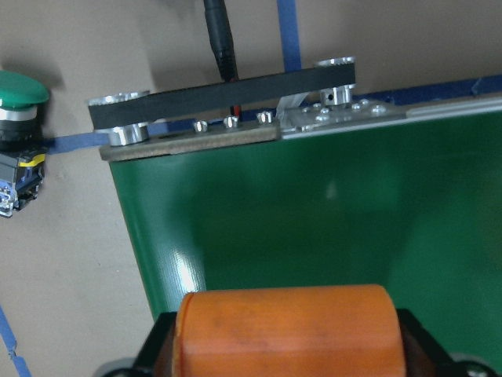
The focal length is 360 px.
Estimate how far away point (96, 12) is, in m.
0.20
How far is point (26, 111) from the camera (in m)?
0.20
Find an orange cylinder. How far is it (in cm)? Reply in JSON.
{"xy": [316, 331], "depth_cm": 12.7}
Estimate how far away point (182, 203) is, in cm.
16.4
